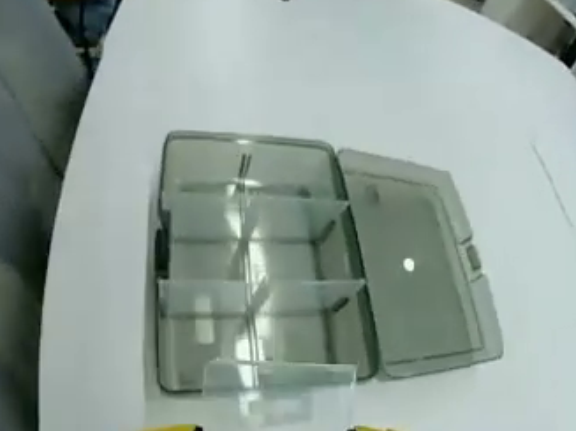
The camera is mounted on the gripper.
Q1. If I'm looking through this camera, how far away is the point at (317, 389), in centimetres? A rough figure will do.
A1. 18

Q2. the depth at the point at (374, 229), in centimetres? A rough figure will do.
A2. 26

Q3. Camera distance of the point at (7, 34), in centimetres? A rough figure will do.
A3. 21

